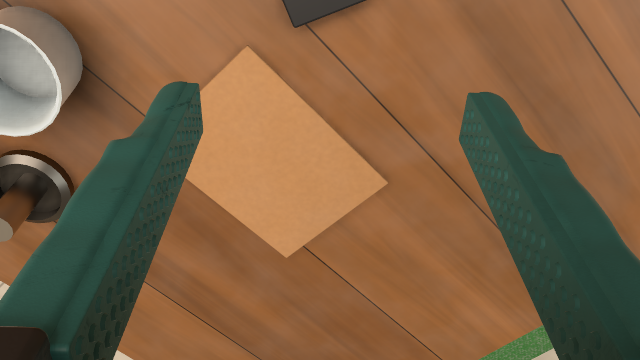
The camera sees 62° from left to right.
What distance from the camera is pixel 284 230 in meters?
0.470

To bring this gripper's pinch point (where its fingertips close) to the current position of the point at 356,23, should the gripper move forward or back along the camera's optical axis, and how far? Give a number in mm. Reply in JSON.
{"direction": "forward", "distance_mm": 208}

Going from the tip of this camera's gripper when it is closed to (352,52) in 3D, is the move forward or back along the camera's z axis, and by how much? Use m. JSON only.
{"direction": "forward", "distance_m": 0.219}

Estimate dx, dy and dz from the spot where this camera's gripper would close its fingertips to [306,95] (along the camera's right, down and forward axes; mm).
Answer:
(-14, -43, 237)

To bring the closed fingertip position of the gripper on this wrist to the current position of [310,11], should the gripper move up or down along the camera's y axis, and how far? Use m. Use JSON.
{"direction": "up", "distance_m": 0.092}

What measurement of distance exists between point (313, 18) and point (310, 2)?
0.035ft

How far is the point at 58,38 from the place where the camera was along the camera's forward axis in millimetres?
361

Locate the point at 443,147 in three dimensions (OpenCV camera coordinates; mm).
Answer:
(99, -26, 428)

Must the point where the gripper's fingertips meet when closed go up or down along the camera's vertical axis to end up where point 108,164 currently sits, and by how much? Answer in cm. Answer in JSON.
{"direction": "down", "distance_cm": 1.8}

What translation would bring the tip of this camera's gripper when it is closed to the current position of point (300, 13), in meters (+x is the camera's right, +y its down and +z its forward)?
(-0.017, -0.091, 0.193)

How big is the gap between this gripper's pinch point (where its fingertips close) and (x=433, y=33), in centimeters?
24.0

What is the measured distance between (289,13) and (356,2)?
4.5cm

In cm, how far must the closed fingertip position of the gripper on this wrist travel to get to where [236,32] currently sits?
23.6

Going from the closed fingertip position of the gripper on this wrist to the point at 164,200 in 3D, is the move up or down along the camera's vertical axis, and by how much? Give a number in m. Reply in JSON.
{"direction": "down", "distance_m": 0.026}

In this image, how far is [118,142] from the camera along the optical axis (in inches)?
5.01

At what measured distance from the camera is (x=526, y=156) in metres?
0.128

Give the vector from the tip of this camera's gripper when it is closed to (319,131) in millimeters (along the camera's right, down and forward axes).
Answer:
(-4, -17, 250)

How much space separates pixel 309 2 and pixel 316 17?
11 millimetres

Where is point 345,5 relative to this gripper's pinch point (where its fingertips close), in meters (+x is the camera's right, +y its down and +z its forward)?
(0.013, -0.095, 0.190)

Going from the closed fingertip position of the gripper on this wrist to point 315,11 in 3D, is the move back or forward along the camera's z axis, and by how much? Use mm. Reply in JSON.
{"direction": "forward", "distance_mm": 192}
